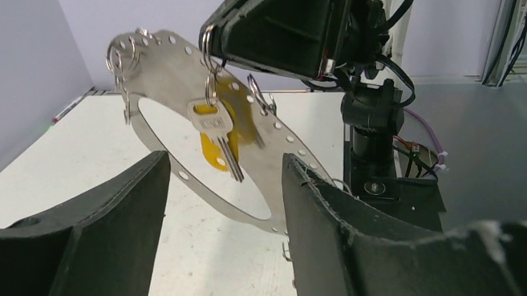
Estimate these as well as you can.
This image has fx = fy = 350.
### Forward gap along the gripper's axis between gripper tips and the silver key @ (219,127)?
About 2.7 cm.

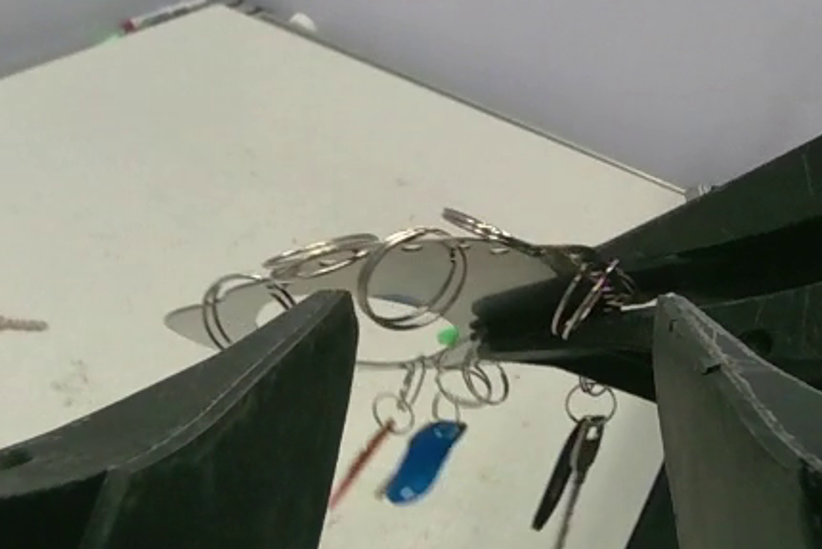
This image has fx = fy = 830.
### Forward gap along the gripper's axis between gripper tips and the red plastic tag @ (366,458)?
About 12.8 cm.

